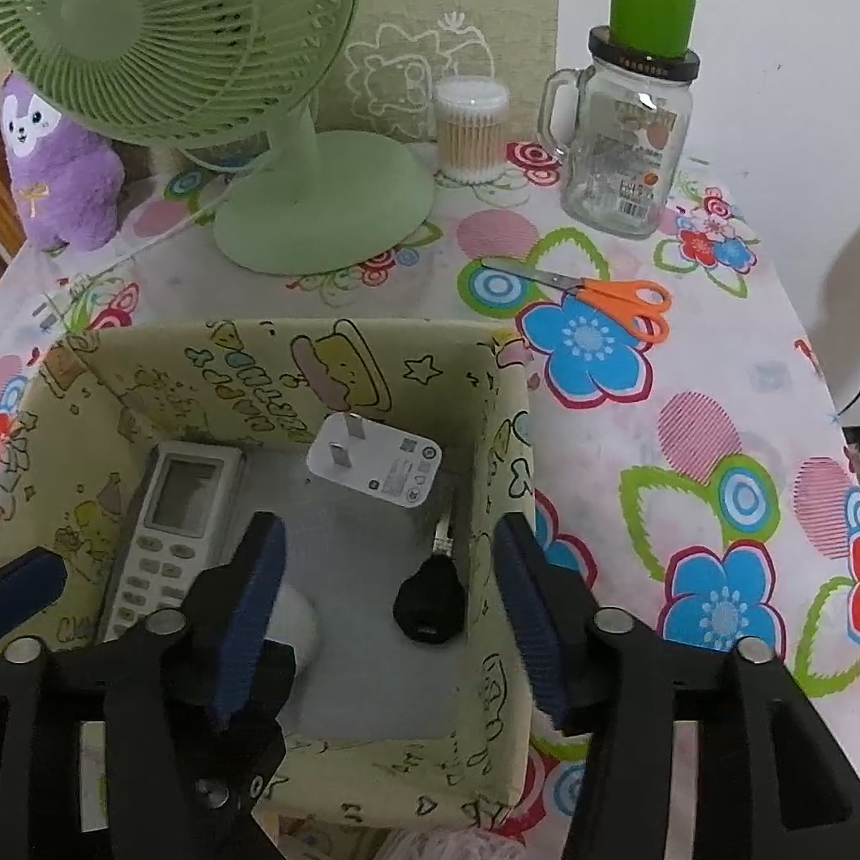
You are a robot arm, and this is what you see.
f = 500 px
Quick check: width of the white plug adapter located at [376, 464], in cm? 2.7 cm
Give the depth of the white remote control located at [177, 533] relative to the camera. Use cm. 20.9 cm
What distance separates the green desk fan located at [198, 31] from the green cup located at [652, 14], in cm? 23.7 cm
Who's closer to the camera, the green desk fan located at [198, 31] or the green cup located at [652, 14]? the green desk fan
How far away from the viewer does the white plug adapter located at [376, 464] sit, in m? 0.179 m
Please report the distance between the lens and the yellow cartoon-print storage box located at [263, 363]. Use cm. 18.9 cm
